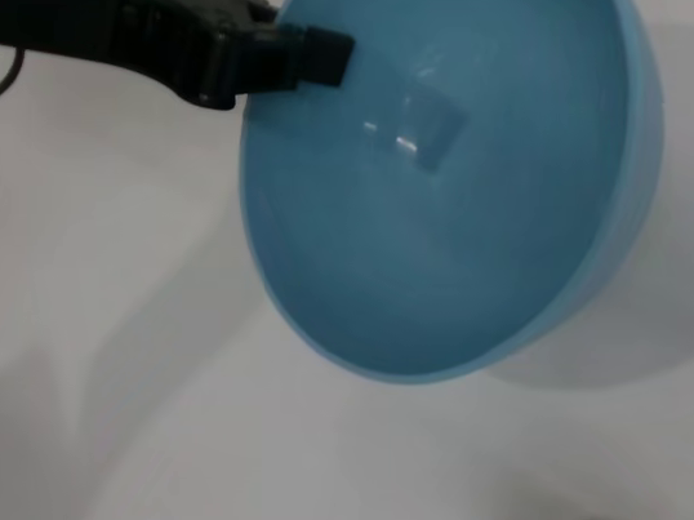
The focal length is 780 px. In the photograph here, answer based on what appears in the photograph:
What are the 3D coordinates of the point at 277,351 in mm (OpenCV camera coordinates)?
(-31, 42, 355)

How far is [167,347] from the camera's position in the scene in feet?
1.280

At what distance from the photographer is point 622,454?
26.4cm

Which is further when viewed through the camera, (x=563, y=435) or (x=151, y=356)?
(x=151, y=356)

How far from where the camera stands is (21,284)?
47.1cm

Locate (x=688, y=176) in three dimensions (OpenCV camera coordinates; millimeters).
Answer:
(127, -31, 292)

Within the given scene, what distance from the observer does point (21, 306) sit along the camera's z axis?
462 mm

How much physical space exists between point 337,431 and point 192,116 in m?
0.226

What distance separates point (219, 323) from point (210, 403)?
0.129 ft

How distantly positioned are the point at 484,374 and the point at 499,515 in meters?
0.052

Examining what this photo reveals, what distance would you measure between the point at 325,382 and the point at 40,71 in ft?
1.216

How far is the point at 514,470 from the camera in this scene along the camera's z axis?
28.0 cm

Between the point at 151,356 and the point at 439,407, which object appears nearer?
the point at 439,407

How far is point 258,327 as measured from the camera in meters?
0.366

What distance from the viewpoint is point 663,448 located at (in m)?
0.259

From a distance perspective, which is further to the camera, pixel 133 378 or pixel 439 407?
pixel 133 378

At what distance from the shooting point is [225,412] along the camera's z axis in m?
0.355

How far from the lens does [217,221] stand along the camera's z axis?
0.411 metres

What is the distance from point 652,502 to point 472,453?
63 mm

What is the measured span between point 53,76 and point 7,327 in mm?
197

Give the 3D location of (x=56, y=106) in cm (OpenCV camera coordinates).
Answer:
(-19.9, -10.5, 54.0)
